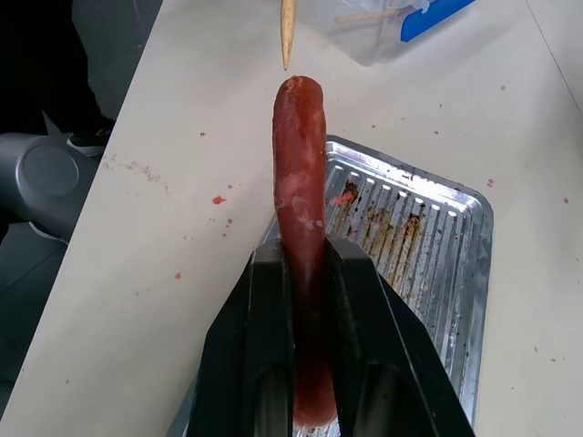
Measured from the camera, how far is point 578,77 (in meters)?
0.356

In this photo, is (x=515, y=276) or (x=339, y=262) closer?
(x=339, y=262)

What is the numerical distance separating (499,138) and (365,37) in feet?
0.503

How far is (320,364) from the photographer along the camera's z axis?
0.083 metres

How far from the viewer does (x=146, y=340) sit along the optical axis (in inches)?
7.49

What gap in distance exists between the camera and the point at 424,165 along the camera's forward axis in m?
0.274

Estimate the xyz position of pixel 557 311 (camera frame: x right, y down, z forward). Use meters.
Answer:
(0.173, 0.060, 0.227)

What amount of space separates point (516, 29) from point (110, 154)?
0.426 meters

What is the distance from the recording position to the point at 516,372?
0.205m

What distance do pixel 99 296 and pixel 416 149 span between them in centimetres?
24.1

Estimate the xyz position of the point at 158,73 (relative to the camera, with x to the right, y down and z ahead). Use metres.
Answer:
(-0.101, -0.115, 0.286)

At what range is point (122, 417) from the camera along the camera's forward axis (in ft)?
0.567

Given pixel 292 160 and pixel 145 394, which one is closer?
pixel 292 160

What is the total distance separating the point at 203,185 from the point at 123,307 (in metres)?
0.090

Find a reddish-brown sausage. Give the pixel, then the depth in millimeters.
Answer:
[301,182], 89 millimeters

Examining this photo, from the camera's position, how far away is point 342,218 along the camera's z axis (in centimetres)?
24.0

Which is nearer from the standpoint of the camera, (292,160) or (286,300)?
(286,300)

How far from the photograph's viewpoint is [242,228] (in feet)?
0.752
